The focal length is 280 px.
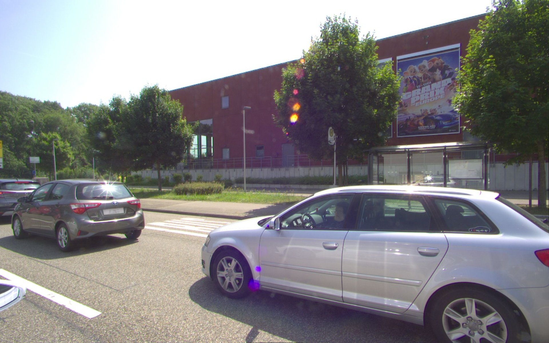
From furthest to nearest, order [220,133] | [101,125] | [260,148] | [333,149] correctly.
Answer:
1. [260,148]
2. [220,133]
3. [101,125]
4. [333,149]

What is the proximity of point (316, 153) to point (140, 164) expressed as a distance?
14.4m

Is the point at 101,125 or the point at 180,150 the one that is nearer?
the point at 180,150

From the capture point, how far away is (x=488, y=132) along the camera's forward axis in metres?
10.1

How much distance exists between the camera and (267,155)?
2988cm

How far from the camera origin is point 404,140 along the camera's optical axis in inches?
901

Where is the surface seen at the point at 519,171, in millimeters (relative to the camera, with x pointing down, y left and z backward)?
(-308, -15592, -17883)

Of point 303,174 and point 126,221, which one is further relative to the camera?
point 303,174

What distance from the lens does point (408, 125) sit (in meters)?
22.7

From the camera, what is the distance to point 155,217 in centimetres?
1140

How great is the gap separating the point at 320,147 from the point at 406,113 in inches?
530

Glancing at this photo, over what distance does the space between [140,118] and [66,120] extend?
7405 centimetres

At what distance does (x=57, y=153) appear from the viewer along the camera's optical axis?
4050 centimetres

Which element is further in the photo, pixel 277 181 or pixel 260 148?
pixel 260 148

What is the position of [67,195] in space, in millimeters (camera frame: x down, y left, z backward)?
(381, 4462, -6053)

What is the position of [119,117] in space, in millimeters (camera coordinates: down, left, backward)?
(-5044, 13671, -24786)

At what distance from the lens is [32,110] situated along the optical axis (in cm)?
7177

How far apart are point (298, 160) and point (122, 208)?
22385 mm

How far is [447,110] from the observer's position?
2128cm

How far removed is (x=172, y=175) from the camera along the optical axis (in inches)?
1393

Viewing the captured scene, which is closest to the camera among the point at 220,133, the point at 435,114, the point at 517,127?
the point at 517,127

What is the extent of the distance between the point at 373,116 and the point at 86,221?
34.1ft

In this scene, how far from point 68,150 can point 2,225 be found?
39.2 m
